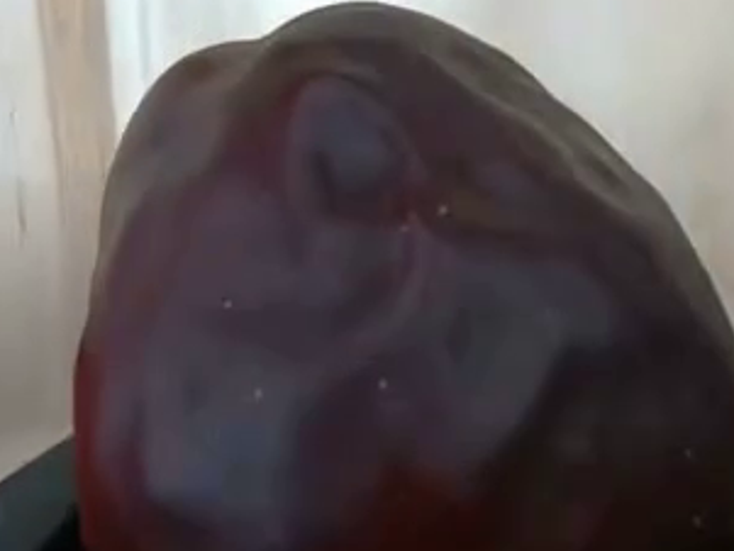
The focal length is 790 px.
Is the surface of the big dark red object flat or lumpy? Lumpy, with dents and bulges
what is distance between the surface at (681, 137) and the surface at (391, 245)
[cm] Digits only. 9.3
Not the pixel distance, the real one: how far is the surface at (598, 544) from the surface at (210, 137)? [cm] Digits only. 4.7
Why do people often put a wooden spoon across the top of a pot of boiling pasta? It can help burst the foam bubbles and slow the pot from boiling over.
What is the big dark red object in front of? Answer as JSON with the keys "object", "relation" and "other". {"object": "big dark red object", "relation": "in front of", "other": "pale background"}
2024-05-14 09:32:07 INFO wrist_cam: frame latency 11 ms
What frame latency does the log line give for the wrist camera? The log line gives a frame latency of 11 ms.
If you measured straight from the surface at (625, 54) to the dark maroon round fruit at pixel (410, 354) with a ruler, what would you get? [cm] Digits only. 9.7
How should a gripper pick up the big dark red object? Grip it gently around its sides with even pressure, in case it is soft or slippery.
